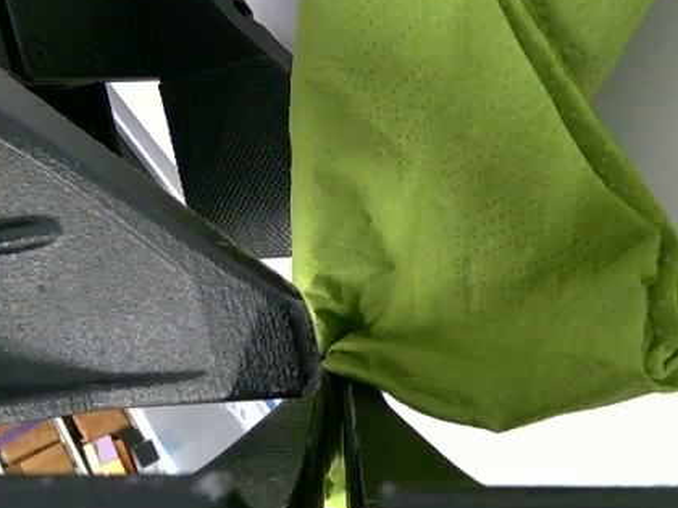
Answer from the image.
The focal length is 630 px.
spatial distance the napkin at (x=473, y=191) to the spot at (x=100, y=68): 3.8 inches
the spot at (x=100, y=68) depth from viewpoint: 6.1 inches
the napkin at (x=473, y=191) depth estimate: 4.5 inches
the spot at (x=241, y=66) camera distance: 6.1 inches
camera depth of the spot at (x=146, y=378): 3.0 inches
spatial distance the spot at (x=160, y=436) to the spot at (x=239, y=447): 25.3 inches
